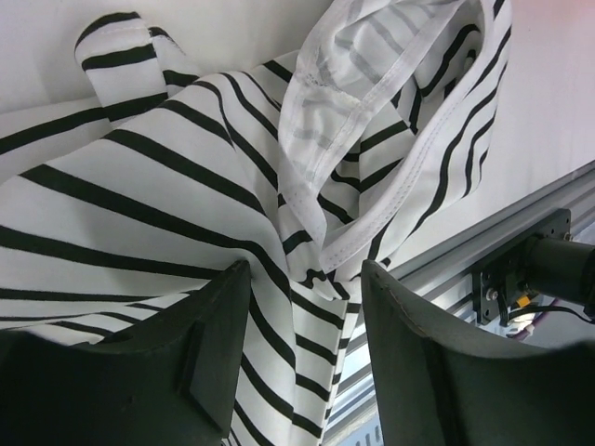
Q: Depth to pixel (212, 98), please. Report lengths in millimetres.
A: 141 mm
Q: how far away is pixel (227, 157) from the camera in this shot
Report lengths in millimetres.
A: 140 mm
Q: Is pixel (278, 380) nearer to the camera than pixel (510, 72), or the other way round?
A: Pixel (278, 380)
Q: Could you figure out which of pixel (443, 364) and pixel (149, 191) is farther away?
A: Pixel (149, 191)
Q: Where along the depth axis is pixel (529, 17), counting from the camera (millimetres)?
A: 330 mm
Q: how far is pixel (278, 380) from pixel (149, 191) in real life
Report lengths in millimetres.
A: 101 mm
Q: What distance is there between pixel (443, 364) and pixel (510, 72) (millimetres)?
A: 357 mm
